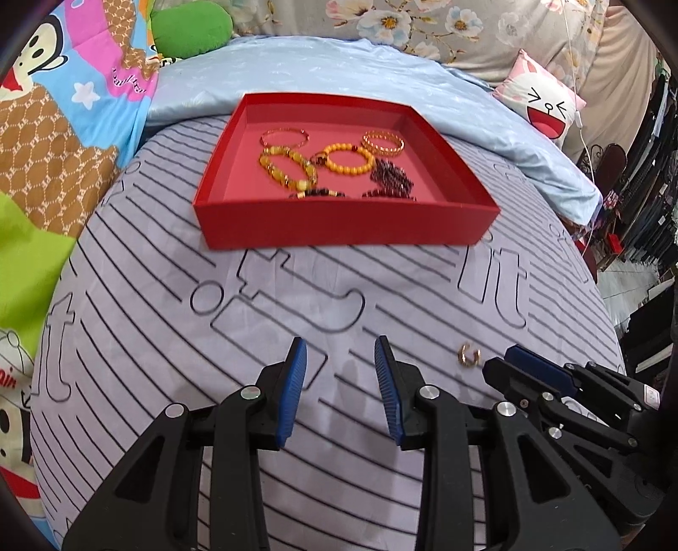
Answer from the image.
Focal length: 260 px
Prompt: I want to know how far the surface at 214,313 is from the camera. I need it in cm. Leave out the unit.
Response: 15.9

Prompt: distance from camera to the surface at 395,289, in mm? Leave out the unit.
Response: 191

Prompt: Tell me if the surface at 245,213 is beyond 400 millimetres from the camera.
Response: Nope.

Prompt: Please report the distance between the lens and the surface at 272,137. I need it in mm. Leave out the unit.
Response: 290

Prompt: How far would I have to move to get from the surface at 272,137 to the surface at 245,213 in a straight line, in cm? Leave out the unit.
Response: 19.1

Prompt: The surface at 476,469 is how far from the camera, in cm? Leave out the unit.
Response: 12.1

